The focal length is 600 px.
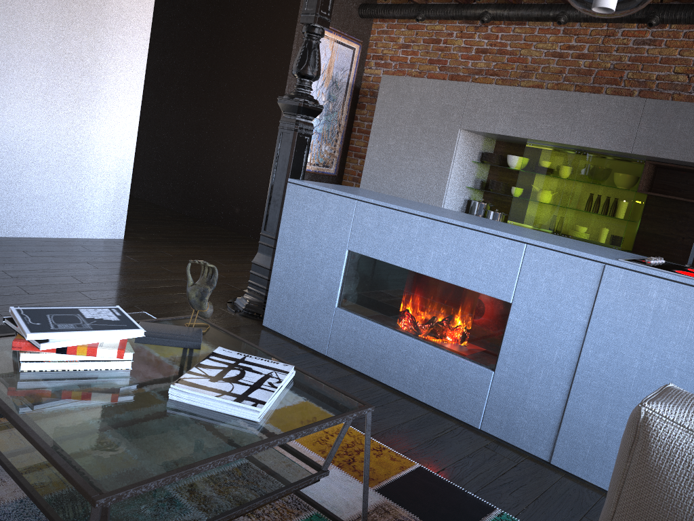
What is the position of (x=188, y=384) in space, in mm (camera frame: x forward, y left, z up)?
(1389, 367, -278)

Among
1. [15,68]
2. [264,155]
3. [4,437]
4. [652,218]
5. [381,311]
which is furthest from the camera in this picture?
[264,155]

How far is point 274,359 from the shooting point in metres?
1.75

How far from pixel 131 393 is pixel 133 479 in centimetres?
35

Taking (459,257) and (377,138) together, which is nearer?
(459,257)

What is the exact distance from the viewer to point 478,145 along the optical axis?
544 centimetres

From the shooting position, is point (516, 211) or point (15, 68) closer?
point (15, 68)

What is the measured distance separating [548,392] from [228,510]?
145cm

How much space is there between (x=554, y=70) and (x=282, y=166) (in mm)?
3085

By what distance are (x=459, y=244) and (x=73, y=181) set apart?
10.6 feet

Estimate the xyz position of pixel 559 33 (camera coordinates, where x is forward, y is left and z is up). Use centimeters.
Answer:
(528, -187, 203)

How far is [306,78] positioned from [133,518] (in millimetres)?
2663

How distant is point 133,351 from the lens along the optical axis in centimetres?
149

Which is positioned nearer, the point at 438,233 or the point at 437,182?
the point at 438,233

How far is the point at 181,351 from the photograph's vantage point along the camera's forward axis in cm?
167

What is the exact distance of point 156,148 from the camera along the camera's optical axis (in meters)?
7.21

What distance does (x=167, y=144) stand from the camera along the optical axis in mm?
7072

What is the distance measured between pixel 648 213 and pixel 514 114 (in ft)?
4.42

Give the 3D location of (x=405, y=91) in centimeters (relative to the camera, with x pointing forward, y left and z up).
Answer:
(546, -53, 157)

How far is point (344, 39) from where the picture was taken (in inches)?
244

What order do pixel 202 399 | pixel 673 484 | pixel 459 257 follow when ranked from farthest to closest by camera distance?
1. pixel 459 257
2. pixel 202 399
3. pixel 673 484

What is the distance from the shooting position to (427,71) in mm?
6129

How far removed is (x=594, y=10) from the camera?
7.72 feet
